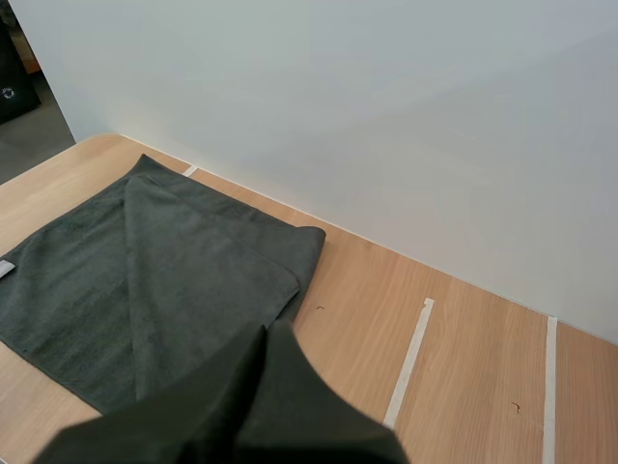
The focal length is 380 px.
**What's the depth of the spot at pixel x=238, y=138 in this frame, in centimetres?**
It's 57.5 centimetres away.

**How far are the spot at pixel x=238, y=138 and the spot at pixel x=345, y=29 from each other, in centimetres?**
The distance is about 24.3 centimetres.

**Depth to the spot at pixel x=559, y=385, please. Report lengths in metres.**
Roughly 0.453 metres.

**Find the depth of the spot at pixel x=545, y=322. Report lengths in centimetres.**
The spot at pixel x=545, y=322 sits about 51.3 centimetres away.

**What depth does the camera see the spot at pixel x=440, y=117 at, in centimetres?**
About 41.0 centimetres from the camera.

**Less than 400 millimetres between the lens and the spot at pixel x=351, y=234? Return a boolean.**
False

